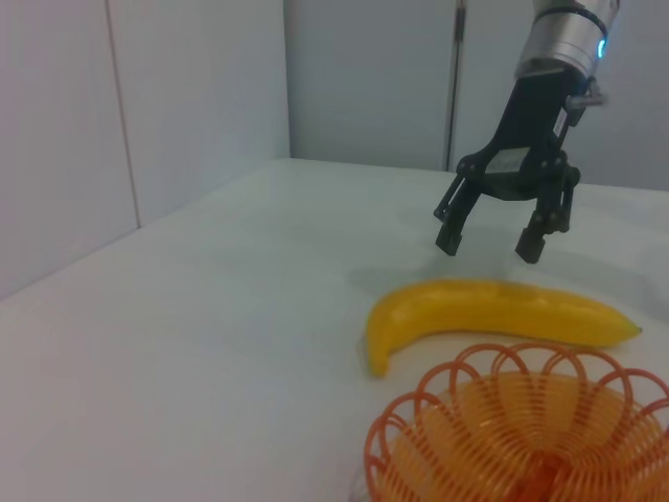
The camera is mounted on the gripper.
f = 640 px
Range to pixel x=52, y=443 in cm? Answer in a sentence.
That's 36.4cm.
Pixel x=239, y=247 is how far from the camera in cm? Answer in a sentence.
That's 63.7cm.
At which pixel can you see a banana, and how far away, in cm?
x=491, y=315, 45.8cm
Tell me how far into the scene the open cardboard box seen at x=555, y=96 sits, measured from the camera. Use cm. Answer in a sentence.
I can't spot any open cardboard box.
